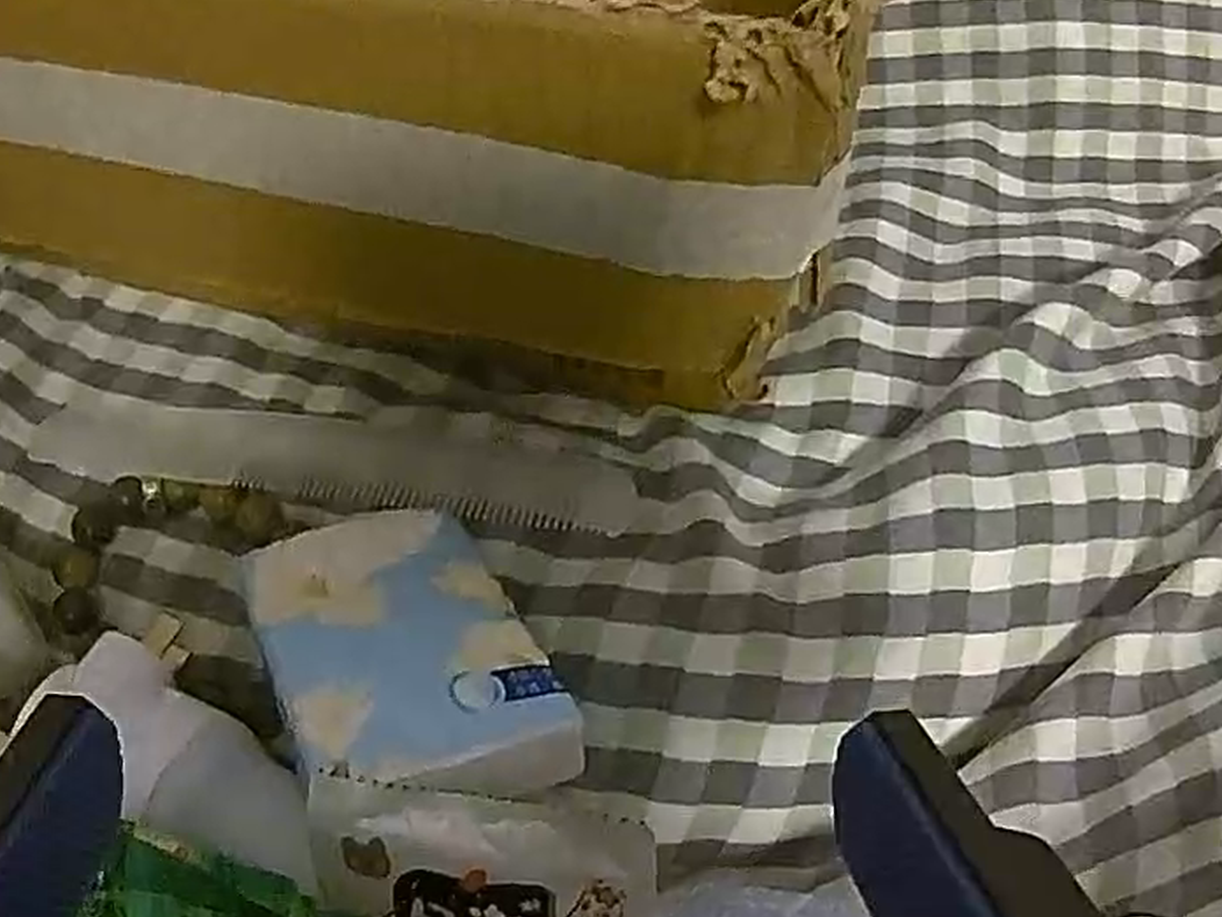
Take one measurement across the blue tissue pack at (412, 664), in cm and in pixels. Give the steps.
Physical size ≈ 5.1 cm
Edge pixels: (278, 708), (527, 628)
Size in the image = √((527 − 278)² + (708 − 628)²) = 262 px
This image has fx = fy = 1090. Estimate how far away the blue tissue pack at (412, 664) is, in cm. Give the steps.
Distance from the camera = focal length × physical size / size in the image = 1090 × 5.1 / 262 = 21.2 cm
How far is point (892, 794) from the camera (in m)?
0.090
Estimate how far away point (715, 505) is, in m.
0.241
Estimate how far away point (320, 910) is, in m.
0.177
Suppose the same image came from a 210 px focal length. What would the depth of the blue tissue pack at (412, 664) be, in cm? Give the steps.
Distance from the camera = focal length × physical size / size in the image = 210 × 5.1 / 262 = 4.1 cm
